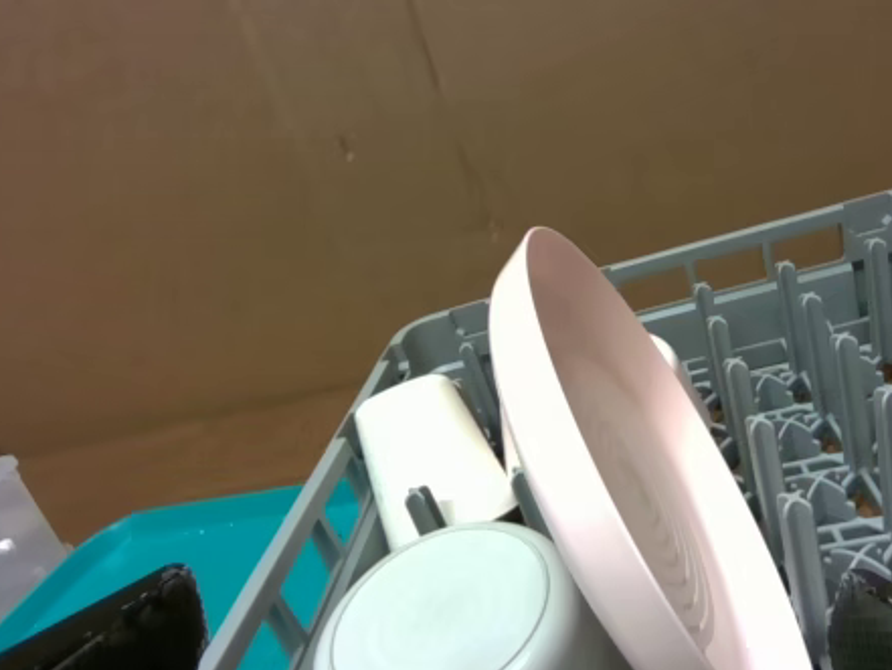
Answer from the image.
### How far are the fingers' ends from the upturned grey-white bowl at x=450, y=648? [m] Tell me briefly.
Around 0.128 meters to the upturned grey-white bowl.

### In this image, is the plate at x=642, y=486 less than 0.091 meters from the tips of the fingers? Yes or no?
no

### How much more must the gripper move forward for its fingers to be level with the cup? [m] Tell me briefly.
About 0.219 meters.

### Left/right offset of the cup with respect to the end effector? [m] Tell me briefly.
Just about 0.045 meters to the left.

